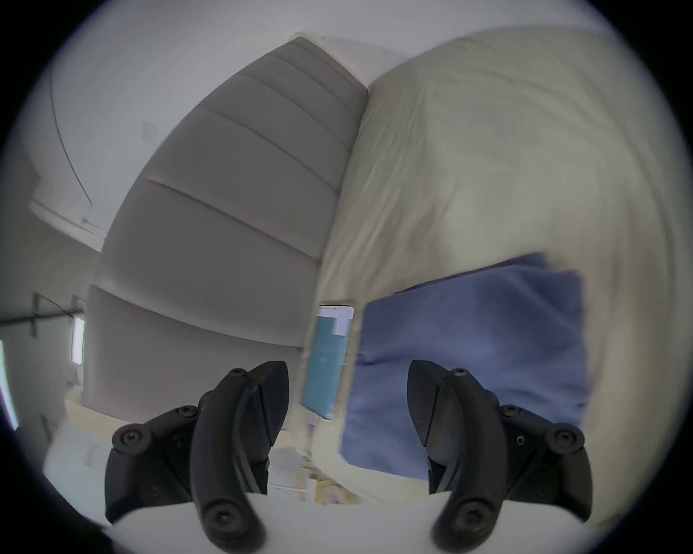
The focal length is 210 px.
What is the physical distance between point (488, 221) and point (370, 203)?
0.195 m

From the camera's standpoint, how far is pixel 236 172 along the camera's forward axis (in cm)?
24.4

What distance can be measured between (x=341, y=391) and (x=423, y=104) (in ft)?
1.802

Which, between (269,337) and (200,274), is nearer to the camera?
(200,274)

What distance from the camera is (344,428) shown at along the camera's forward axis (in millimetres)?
213

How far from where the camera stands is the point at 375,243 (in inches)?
11.52

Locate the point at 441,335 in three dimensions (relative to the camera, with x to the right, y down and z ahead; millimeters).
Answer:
(90, 54, 177)

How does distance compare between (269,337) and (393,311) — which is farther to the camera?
(269,337)

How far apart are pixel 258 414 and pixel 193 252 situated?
21.6cm

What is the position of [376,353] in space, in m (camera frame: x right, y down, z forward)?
(0.034, 0.086, 0.221)

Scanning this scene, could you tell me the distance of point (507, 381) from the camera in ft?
0.397

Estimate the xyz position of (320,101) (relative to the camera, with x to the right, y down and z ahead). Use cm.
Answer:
(-6.3, -42.5, 37.1)

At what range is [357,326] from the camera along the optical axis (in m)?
0.259

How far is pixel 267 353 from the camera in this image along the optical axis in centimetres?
26.5

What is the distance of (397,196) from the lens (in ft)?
0.954

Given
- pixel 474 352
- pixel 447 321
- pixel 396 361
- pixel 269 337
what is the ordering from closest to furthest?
1. pixel 474 352
2. pixel 447 321
3. pixel 396 361
4. pixel 269 337

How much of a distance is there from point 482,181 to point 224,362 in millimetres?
392

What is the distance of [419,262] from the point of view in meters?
0.234

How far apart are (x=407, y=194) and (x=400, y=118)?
9.63 inches

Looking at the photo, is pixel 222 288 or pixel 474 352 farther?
pixel 222 288

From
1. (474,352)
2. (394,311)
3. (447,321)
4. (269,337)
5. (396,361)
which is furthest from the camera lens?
(269,337)

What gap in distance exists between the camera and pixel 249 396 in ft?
0.226

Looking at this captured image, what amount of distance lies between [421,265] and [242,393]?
0.710 ft
